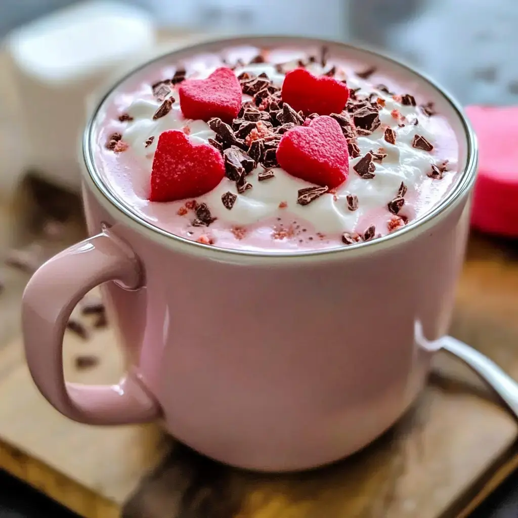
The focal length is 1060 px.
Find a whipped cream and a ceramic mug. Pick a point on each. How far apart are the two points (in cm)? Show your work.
Whipped cream: pixel (285, 186), depth: about 23.6 cm
Ceramic mug: pixel (256, 320), depth: about 22.5 cm
Offset across the image: about 3.0 cm
Depth offset = 23.6 - 22.5 = 1.1 cm
Straight-line distance = sqrt(offset across the image^2 + depth offset^2) = sqrt(3.0^2 + 1.1^2) = 3.2 cm
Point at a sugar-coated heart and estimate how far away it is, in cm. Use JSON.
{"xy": [183, 168], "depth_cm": 23.3}
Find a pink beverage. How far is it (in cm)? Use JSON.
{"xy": [267, 191], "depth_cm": 23.6}
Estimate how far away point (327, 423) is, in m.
0.248
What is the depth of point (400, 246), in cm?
22.3
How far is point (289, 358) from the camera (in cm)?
23.2
